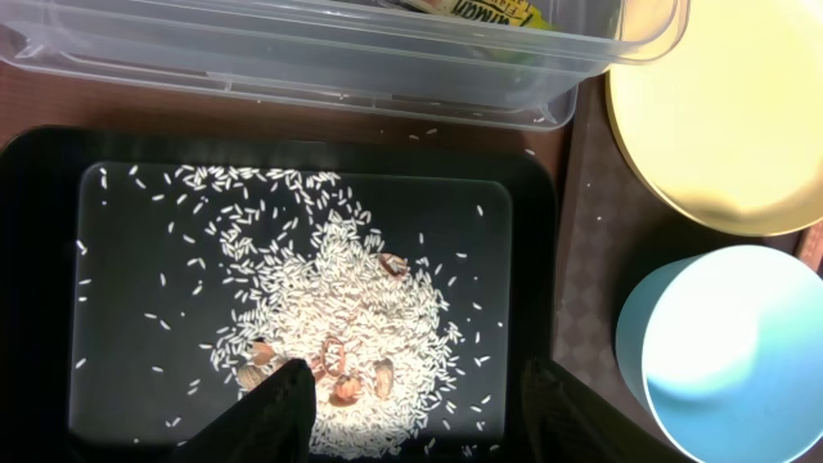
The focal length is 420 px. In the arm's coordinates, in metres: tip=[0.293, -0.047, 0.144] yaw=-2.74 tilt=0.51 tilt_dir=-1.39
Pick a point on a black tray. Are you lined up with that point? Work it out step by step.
Black tray: at (53, 206)
Going straight down, the gripper lands at: (382, 299)
Offset right in the picture ≈ -0.175 m
Offset up in the picture ≈ 0.051 m
Picture right, in the arm's axes = (cos(yaw), sin(yaw)) = (cos(-2.74), sin(-2.74)) = (-0.920, -0.391)
Picture up, in the arm's axes = (-sin(yaw), cos(yaw)) = (0.391, -0.920)
Move = offset right × picture right + offset up × picture up = -0.175 × (-0.920, -0.391) + 0.051 × (0.391, -0.920) = (0.181, 0.022) m
New position = tip + move = (0.293, -0.047) + (0.181, 0.022) = (0.474, -0.025) m
Distance to move = √(0.181² + 0.022²) = 0.182 m
Lined up (within 0.02 m)? 0.182 ≥ 0.02, so no
